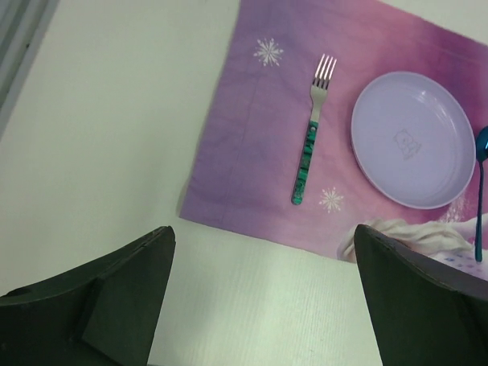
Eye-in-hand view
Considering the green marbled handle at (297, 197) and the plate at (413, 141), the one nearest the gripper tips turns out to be the green marbled handle.
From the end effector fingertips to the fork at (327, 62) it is 37.9 cm.
